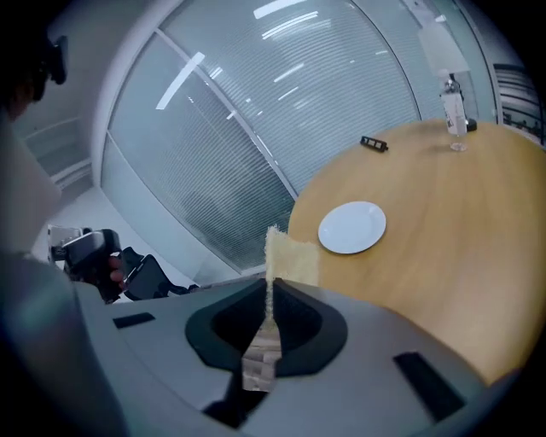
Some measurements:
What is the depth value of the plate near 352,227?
10.1 inches.

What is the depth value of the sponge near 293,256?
5.0 inches.

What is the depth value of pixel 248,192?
35.9 inches.

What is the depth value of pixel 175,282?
66.8 inches.

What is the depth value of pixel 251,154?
29.9 inches.

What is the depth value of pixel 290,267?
4.9 inches.

